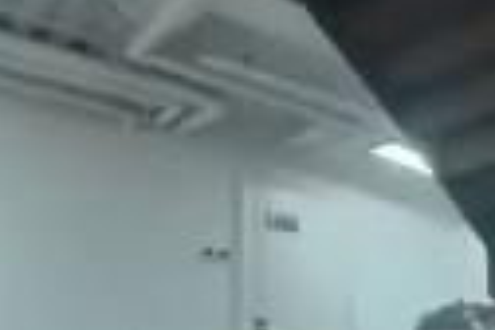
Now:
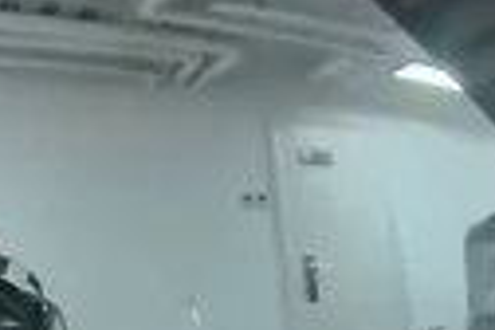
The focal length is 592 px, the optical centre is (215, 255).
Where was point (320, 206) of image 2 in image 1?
[280, 270]
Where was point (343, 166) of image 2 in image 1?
[308, 235]
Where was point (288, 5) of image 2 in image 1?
[274, 68]
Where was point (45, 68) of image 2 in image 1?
[26, 92]
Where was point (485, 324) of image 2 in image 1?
out of view
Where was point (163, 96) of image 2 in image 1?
[139, 138]
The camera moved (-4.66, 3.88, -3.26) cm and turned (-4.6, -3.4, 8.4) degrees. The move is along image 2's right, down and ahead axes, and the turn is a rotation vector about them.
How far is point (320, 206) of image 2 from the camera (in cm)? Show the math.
In image 1: (280, 270)
Lens distortion: small
Without the rotation = (280, 270) rotated by (4.6, 3.4, -8.4) degrees = (314, 210)
Shift in x = 314 - 320 = -6 px, too small to triangulate
Depth by eye ~ 384.5 cm
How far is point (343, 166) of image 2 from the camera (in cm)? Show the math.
In image 1: (308, 235)
Lens distortion: small
Without the rotation = (308, 235) rotated by (4.6, 3.4, -8.4) degrees = (338, 171)
Shift in x = 338 - 343 = -5 px, too small to triangulate
Depth by eye ~ 400.9 cm
